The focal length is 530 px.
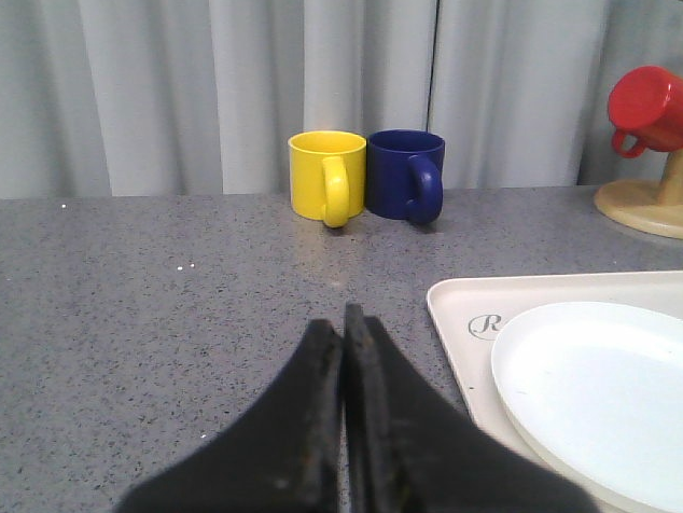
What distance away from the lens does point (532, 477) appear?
0.204ft

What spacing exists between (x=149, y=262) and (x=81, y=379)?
0.537ft

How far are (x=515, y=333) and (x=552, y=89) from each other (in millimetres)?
372

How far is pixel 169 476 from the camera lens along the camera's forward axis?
0.06 metres

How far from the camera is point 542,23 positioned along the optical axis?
1.953ft

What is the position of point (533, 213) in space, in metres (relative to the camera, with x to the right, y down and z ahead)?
(0.226, -0.050, 0.621)

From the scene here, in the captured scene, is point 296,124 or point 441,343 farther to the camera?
point 296,124

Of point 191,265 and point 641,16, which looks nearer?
point 191,265

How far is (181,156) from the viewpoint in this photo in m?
0.68

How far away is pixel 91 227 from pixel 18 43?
23.1 cm

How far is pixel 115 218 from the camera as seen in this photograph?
60.4 cm

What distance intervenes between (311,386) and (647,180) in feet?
2.39

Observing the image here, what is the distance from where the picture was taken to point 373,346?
0.338ft

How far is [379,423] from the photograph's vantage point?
7.9 centimetres

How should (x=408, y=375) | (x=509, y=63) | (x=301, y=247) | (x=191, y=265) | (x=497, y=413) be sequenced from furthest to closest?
(x=509, y=63) → (x=301, y=247) → (x=191, y=265) → (x=497, y=413) → (x=408, y=375)

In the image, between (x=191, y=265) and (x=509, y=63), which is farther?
(x=509, y=63)

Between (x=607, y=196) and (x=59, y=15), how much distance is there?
67.0 centimetres

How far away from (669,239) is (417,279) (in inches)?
11.31

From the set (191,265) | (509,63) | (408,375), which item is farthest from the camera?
(509,63)

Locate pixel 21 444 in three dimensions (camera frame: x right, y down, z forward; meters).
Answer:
(-0.191, 0.112, 0.322)

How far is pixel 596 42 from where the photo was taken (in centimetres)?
59.5

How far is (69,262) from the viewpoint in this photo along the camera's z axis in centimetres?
51.4

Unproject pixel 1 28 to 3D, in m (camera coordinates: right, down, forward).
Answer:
(-0.377, -0.253, 0.579)
